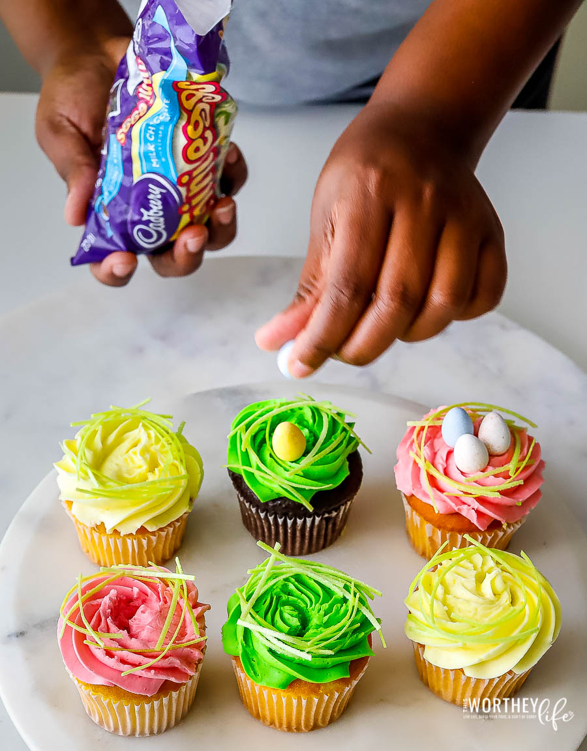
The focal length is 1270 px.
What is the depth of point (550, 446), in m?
0.73
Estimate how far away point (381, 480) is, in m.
0.71
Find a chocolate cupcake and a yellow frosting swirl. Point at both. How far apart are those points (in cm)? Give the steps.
Chocolate cupcake: at (295, 472), depth ≈ 64.5 cm
Yellow frosting swirl: at (482, 612), depth ≈ 58.6 cm
Offset in the image plane ≈ 10.5 cm
Depth offset = 64.5 - 58.6 = 5.9 cm
Distance = sqrt(offset in the image plane^2 + depth offset^2) = sqrt(10.5^2 + 5.9^2) = 12.0 cm
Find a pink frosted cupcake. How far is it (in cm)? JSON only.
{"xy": [134, 646], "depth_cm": 56.5}
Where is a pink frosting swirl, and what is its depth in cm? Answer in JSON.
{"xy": [137, 633], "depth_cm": 57.2}
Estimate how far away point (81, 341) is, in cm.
79.2
